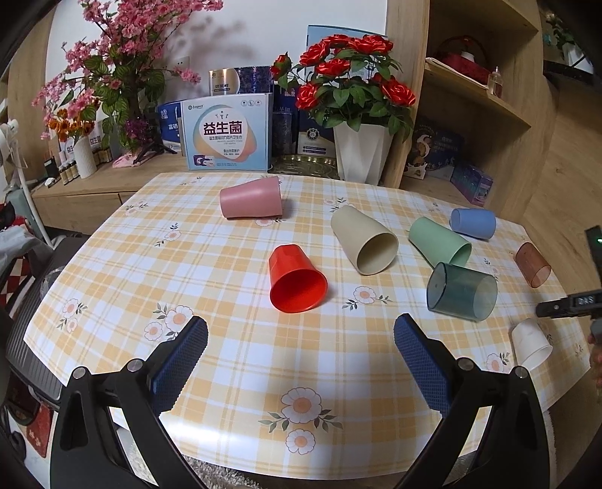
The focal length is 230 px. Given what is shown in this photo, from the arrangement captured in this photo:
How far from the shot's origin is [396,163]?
529 millimetres

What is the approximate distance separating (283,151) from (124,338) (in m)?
0.73

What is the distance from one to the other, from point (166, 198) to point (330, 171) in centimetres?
47.6

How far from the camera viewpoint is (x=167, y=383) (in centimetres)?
6.5

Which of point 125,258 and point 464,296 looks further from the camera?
point 125,258

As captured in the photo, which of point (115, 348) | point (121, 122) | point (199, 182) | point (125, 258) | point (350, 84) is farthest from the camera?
point (121, 122)

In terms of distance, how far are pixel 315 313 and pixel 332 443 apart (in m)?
0.15

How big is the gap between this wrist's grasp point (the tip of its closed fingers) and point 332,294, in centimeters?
17.2

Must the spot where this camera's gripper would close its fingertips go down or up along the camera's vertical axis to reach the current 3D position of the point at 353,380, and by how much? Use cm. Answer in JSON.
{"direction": "down", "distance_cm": 10.0}

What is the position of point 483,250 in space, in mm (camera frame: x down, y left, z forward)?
(1, -412, 401)

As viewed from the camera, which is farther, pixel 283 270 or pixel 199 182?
pixel 199 182

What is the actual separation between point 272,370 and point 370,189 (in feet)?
1.57

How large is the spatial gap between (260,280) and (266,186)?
163mm

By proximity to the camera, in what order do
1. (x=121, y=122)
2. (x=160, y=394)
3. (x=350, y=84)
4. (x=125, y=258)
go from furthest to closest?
(x=121, y=122) → (x=350, y=84) → (x=125, y=258) → (x=160, y=394)

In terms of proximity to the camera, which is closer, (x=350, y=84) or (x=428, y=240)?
(x=428, y=240)

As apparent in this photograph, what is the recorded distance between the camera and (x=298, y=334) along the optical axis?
0.812 feet

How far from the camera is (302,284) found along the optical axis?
28.9cm

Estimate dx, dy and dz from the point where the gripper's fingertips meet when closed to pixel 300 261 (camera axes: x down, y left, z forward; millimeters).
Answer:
(-22, -1, 126)

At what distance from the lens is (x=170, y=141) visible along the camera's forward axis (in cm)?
78.9

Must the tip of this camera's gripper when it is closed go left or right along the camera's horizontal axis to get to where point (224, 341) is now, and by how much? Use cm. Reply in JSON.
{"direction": "left", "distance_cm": 8.3}

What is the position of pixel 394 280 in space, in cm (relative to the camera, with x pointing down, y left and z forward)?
(4.5, -14.0, 32.0)

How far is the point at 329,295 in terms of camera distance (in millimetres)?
293

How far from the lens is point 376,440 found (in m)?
0.16

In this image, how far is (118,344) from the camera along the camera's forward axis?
201 millimetres

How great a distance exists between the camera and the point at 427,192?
657 millimetres

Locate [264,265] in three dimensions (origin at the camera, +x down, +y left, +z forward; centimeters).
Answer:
(2.2, 5.0, 32.6)

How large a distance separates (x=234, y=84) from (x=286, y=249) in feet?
2.08
